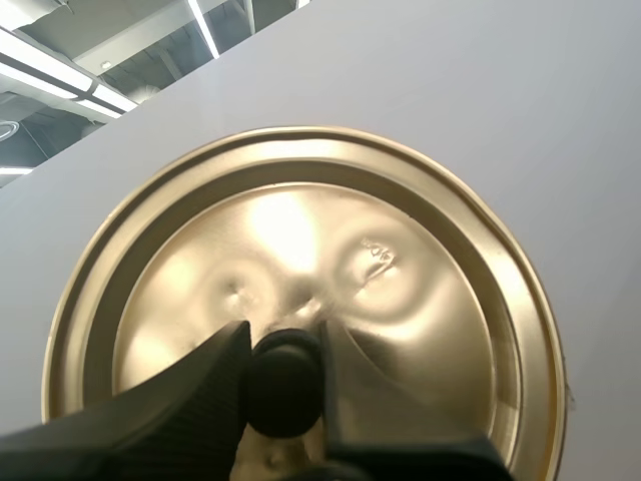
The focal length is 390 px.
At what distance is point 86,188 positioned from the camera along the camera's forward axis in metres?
0.326

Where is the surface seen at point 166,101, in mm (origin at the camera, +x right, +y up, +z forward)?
(-135, 116, 324)

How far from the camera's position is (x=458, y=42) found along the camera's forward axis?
0.376 meters

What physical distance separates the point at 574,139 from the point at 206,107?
367mm

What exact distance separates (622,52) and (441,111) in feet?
0.702

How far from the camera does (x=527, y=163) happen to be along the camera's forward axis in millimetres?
395

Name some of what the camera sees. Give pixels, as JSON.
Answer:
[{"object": "lid", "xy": [300, 251]}]

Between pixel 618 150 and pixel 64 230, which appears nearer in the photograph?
pixel 64 230

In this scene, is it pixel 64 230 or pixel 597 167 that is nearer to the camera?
pixel 64 230

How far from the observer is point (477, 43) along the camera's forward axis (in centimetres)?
38.1

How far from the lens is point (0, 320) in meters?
0.346

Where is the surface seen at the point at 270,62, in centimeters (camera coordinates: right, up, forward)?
(-4.9, 15.4, 33.8)

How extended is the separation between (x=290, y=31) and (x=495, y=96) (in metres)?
0.214

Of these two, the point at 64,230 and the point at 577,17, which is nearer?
the point at 64,230

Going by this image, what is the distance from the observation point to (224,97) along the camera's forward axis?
13.16 inches

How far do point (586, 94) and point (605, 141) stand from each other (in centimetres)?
5.4

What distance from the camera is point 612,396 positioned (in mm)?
355

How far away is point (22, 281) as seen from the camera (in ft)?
1.106
